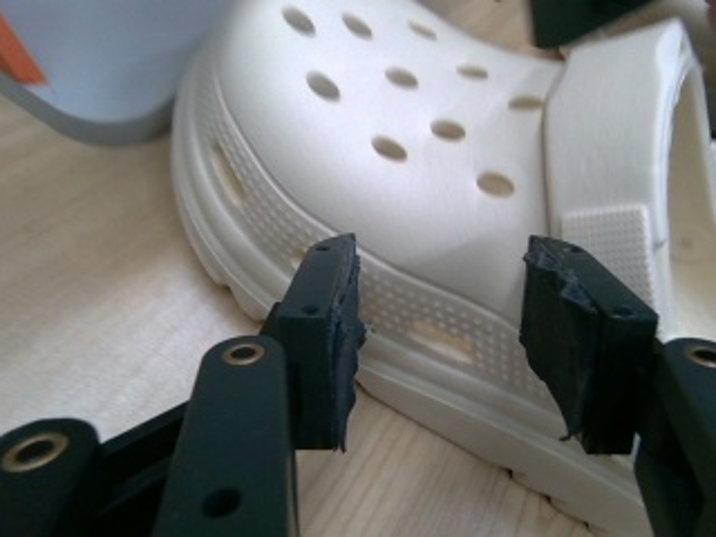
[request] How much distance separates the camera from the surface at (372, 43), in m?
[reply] 0.137 m
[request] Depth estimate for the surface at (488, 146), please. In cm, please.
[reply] 11.9 cm
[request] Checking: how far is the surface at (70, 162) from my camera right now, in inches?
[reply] 6.5 in
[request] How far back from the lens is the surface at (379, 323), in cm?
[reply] 12.2 cm
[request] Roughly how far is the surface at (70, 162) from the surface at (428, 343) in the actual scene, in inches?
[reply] 5.2 in
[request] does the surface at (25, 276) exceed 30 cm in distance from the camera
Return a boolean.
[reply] False
